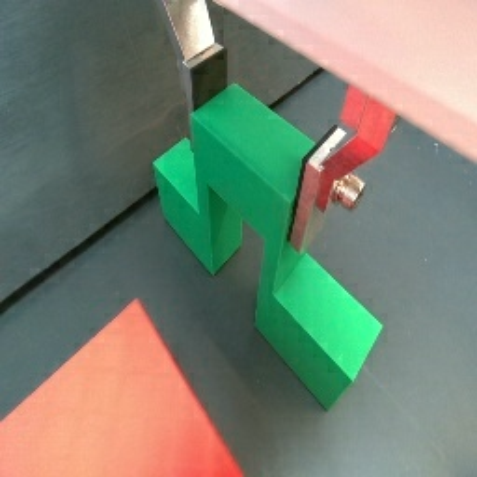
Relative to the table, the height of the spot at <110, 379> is 5.5 centimeters.
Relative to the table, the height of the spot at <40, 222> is 2.8 centimeters.
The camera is 18.7 centimeters above the table.
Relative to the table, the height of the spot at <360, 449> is 0.0 centimeters.
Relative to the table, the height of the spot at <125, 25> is 9.0 centimeters.
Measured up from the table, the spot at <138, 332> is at 5.5 centimeters.
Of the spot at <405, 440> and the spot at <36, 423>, the spot at <405, 440> is lower.
